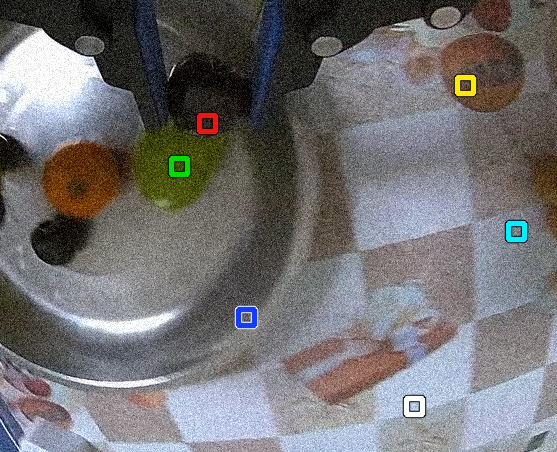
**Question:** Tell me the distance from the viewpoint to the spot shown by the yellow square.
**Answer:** It's 17.6 centimetres away.

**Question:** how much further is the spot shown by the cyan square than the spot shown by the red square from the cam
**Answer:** Just about 7.8 centimetres.

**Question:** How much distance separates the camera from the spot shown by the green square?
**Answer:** About 15.9 centimetres from the camera.

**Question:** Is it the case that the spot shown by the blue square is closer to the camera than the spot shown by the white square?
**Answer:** Yes

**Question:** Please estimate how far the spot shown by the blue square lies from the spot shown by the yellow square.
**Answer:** I'd say 15.8 centimetres.

